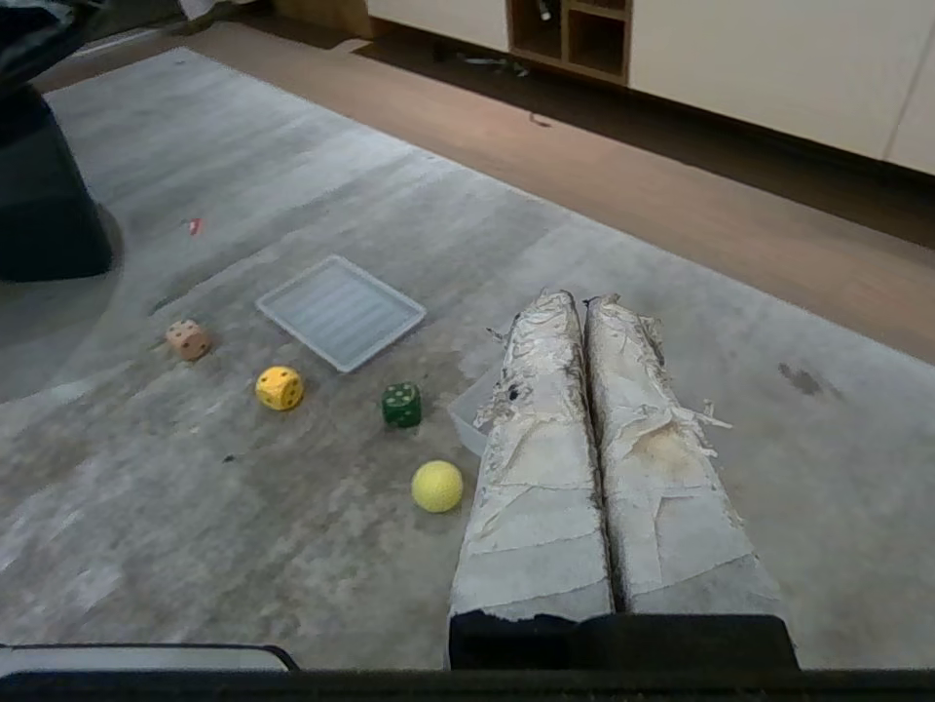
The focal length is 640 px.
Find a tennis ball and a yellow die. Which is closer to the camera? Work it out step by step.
Tennis ball: pixel (434, 481), depth ≈ 79.2 cm
Yellow die: pixel (279, 386), depth ≈ 92.4 cm
Depths: 79.2 < 92.4
Closer to the camera: tennis ball
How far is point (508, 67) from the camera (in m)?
1.852
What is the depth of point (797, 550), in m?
0.770
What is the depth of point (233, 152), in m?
1.558
